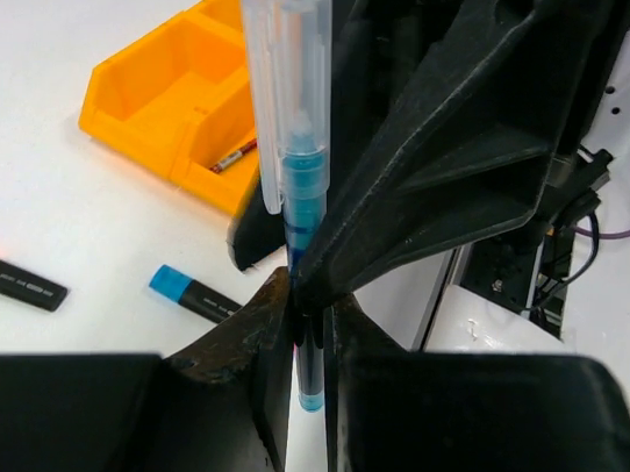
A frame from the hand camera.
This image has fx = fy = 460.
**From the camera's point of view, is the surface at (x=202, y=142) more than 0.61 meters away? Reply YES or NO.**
NO.

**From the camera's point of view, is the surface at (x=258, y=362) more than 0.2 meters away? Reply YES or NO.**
NO.

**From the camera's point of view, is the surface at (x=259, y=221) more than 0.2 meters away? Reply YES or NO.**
NO.

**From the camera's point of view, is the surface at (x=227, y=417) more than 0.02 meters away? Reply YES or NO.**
YES.

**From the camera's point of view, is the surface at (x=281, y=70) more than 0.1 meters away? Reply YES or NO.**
NO.

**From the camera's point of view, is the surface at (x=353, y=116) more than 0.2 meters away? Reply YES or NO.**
NO.

